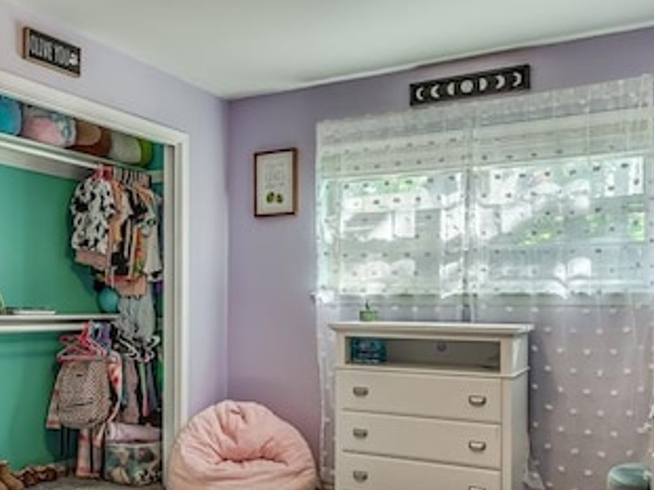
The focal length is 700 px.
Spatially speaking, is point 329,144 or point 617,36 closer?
point 617,36

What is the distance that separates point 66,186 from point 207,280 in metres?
1.15

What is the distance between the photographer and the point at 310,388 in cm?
417

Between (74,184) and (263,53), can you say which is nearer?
(263,53)

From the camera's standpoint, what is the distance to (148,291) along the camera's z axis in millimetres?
4460

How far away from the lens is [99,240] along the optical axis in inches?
173

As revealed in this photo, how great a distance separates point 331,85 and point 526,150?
1.28m

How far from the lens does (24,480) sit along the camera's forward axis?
3.97m

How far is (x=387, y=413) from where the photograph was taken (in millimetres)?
3481

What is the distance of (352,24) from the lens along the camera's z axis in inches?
135

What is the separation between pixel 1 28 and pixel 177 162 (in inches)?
49.4

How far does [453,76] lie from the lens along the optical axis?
12.8 feet

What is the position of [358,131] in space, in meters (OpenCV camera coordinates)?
(0.18, -0.64, 4.14)

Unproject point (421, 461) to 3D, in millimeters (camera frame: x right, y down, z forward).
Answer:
(466, 1070, 3363)

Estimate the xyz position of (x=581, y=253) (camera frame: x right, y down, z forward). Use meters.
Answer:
(1.25, 0.05, 3.46)

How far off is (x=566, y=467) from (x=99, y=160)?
10.5 ft

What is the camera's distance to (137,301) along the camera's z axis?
4.47 m

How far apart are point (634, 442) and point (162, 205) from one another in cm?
301

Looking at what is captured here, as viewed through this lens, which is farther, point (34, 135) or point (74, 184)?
point (74, 184)

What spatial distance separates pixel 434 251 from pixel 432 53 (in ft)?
3.41

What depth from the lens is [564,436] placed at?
342cm
